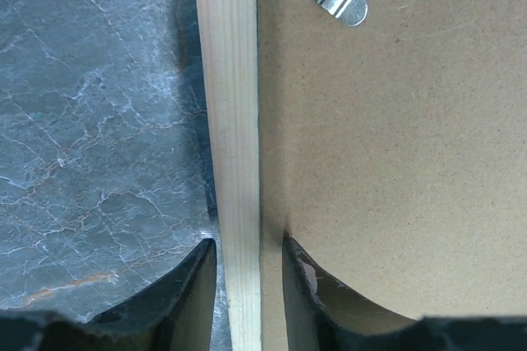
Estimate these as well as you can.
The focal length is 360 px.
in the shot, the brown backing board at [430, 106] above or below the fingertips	above
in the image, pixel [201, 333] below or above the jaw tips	below
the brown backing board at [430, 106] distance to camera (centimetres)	12.0
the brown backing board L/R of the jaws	right
